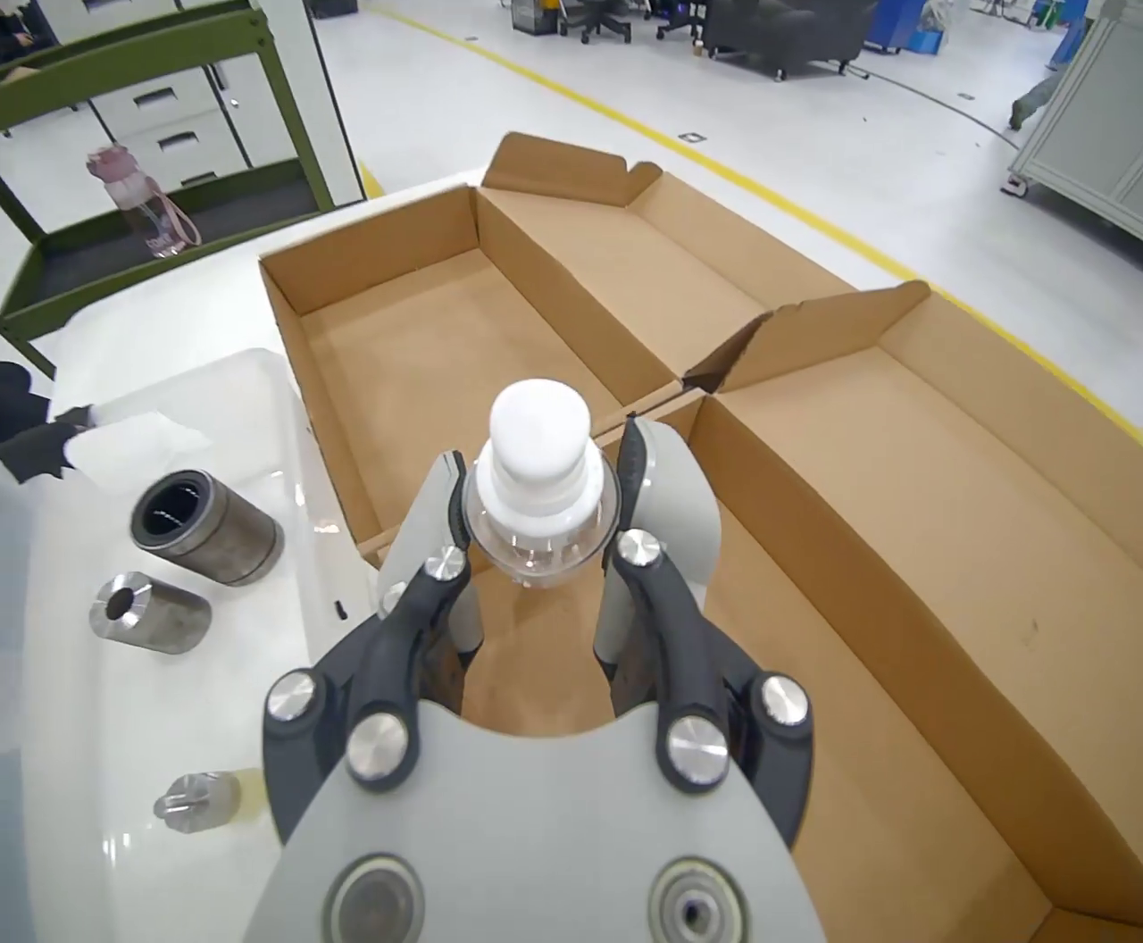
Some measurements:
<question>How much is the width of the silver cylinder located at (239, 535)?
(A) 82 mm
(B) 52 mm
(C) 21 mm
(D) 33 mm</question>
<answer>B</answer>
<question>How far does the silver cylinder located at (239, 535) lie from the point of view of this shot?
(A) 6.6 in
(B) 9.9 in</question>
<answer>B</answer>
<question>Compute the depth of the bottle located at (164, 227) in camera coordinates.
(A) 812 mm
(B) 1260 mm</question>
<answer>A</answer>
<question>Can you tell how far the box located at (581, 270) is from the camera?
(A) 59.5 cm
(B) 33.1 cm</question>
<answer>B</answer>
